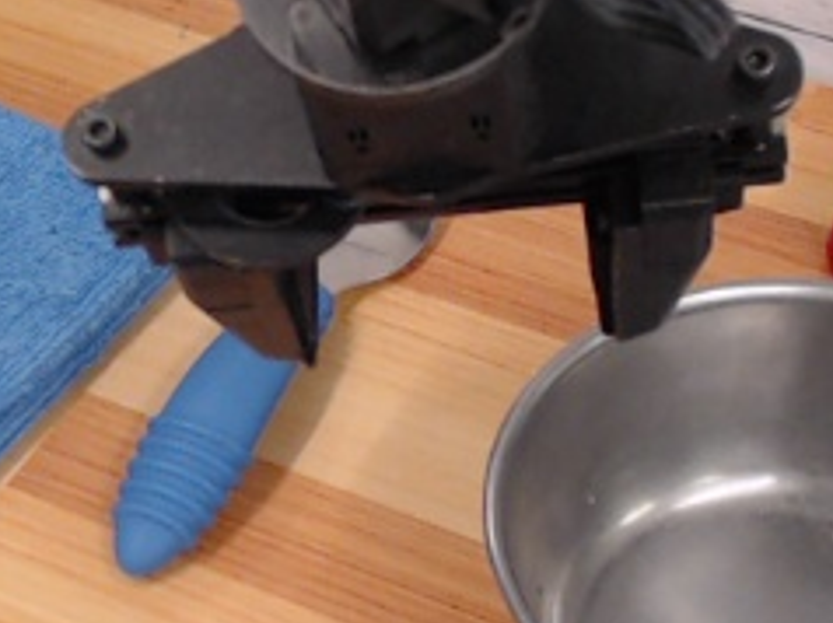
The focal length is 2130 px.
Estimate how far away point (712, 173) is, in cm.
30.2
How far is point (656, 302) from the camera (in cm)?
33.4
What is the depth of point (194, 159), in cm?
29.7
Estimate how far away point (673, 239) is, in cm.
30.7
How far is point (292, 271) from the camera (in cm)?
33.7
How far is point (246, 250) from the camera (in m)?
0.31
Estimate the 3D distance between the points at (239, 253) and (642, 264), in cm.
6.0
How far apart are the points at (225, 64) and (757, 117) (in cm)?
7.5
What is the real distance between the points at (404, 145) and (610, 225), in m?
0.04
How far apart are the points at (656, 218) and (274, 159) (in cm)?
5.5
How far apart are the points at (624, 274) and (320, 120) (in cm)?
6.8
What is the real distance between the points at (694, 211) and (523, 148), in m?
0.03
